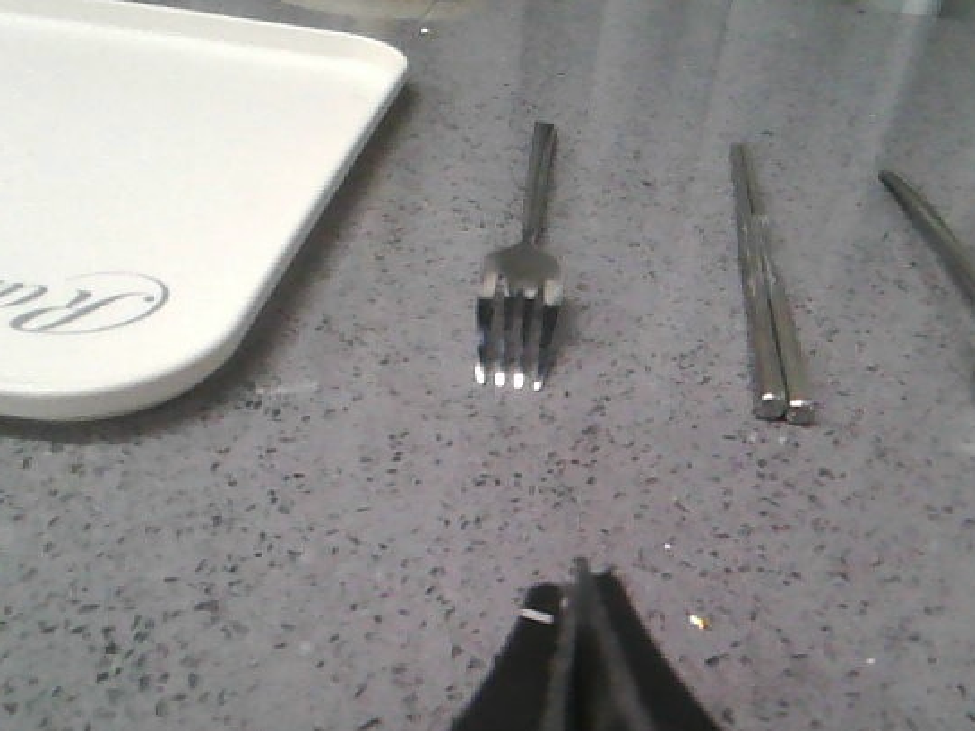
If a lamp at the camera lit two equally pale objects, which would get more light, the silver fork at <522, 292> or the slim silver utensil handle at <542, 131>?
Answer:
The silver fork
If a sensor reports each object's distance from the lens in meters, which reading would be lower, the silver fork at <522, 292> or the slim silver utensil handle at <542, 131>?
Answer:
The silver fork
